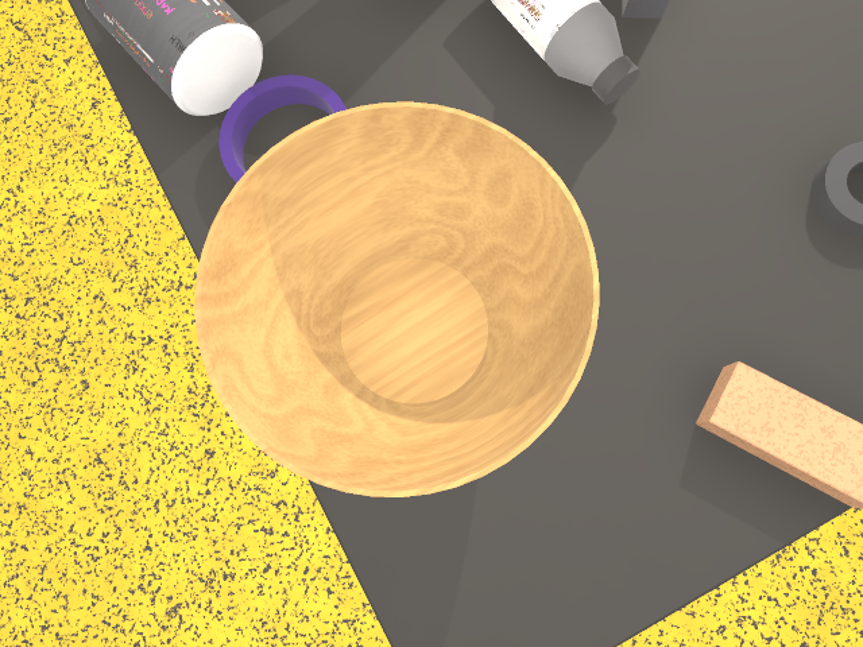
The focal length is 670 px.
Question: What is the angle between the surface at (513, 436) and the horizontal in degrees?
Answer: approx. 73 deg

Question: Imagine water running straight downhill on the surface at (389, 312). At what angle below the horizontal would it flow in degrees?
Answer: approx. 0 deg

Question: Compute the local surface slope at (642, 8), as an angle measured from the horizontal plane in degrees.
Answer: approx. 90 deg

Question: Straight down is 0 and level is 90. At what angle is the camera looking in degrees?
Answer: approx. 12 deg

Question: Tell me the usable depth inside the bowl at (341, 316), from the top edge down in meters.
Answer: approx. 0.112 meters

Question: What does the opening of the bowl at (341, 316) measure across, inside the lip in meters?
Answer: approx. 0.203 meters

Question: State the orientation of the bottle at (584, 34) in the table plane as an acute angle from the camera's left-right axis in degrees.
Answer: approx. 54 deg

